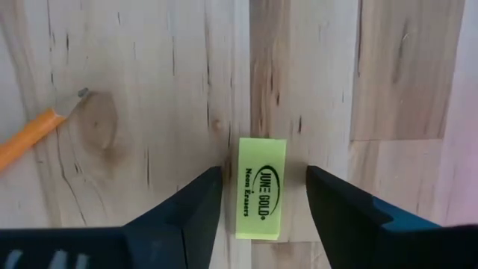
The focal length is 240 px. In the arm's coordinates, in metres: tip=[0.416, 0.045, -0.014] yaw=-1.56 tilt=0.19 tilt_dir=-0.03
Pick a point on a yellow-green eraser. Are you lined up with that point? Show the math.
Yellow-green eraser: pixel (261, 189)
Where the gripper would land: (266, 176)
Error right in the image ~ -0.003 m
Error up in the image ~ -0.001 m
Image right, in the arm's axes = (cos(yaw), sin(yaw)) = (cos(-1.56), sin(-1.56)) = (0.011, -1.000)
Image up, in the arm's axes = (-sin(yaw), cos(yaw)) = (1.000, 0.011)
Move = error right * image right + error up * image up = -0.003 * (0.011, -1.000) + (-0.001) * (1.000, 0.011) = (-0.001, 0.003) m
Goal = tip + move = (0.416, 0.045) + (-0.001, 0.003) = (0.415, 0.048) m
Distance to move = sqrt((-0.001)**2 + 0.003**2) = 0.003 m
Lined up (within 0.02 m)? 0.003 < 0.02, so yes
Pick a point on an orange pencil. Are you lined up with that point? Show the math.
Orange pencil: pixel (33, 134)
Where the gripper would land: (266, 176)
Error right in the image ~ -0.092 m
Error up in the image ~ 0.021 m
Image right, in the arm's axes = (cos(yaw), sin(yaw)) = (cos(-1.56), sin(-1.56)) = (0.011, -1.000)
Image up, in the arm's axes = (-sin(yaw), cos(yaw)) = (1.000, 0.011)
Move = error right * image right + error up * image up = -0.092 * (0.011, -1.000) + 0.021 * (1.000, 0.011) = (0.020, 0.092) m
Goal = tip + move = (0.416, 0.045) + (0.020, 0.092) = (0.436, 0.137) m
Distance to move = sqrt(0.020**2 + 0.092**2) = 0.094 m
Lined up (within 0.02 m)? 0.094 >= 0.02, so no
